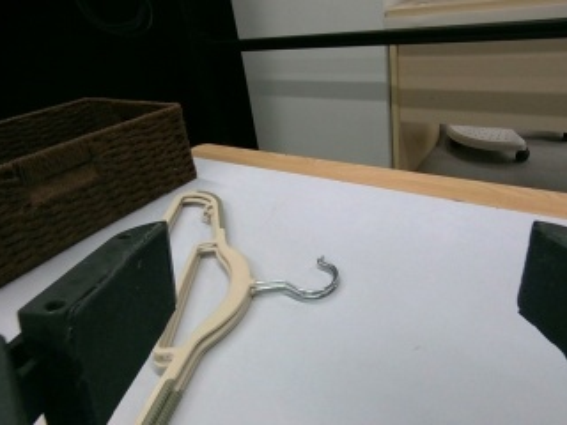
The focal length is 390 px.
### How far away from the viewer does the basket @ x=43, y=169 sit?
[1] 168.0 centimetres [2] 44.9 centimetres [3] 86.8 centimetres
2

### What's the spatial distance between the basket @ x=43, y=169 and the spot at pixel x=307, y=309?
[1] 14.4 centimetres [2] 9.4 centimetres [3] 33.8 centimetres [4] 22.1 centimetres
3

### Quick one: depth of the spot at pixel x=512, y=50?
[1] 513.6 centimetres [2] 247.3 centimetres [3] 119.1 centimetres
3

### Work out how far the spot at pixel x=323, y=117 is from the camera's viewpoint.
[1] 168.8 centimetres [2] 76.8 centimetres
1

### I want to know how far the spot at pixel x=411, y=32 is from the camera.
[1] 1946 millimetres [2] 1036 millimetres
2

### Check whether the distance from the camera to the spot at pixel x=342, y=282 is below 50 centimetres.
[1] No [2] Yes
2

